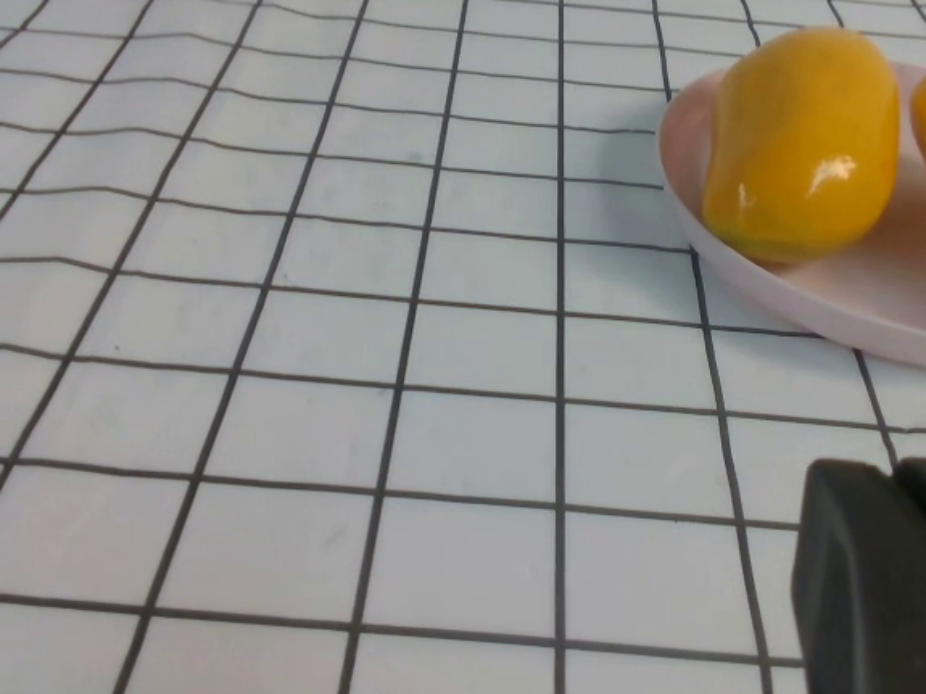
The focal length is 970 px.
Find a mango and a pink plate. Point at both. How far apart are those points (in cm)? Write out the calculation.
Mango: pixel (799, 177), depth ≈ 30.6 cm
Pink plate: pixel (904, 297), depth ≈ 33.8 cm
Difference across the image ≈ 5.8 cm
Depth difference = 33.8 − 30.6 = 3.2 cm
Total distance = √(difference across the image² + depth difference²) = √(5.8² + 3.2²) = 6.6 cm
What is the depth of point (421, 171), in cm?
38.3
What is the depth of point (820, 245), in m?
0.316
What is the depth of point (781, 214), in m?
0.310
